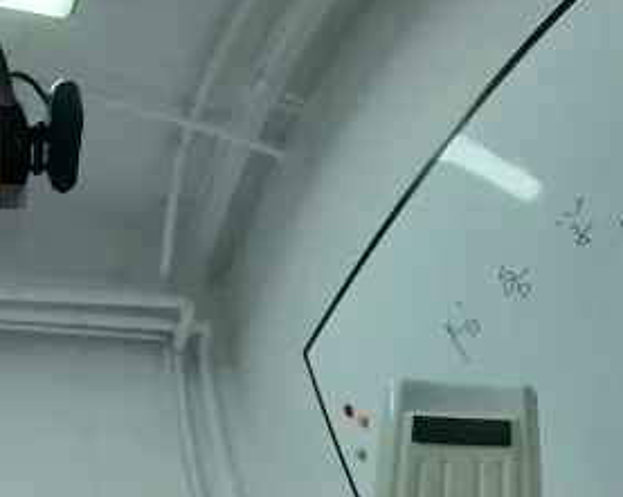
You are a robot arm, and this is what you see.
1. What distance separates pixel (246, 151) from the camera, in cm? Reply in plain English.
The depth is 224 cm.
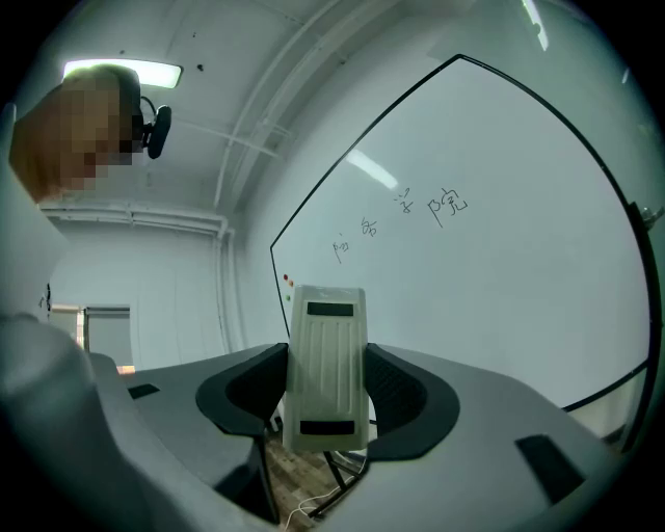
2. What distance separates pixel (360, 236) from the camera, in cm? Reply in plain English.
The depth is 45 cm.
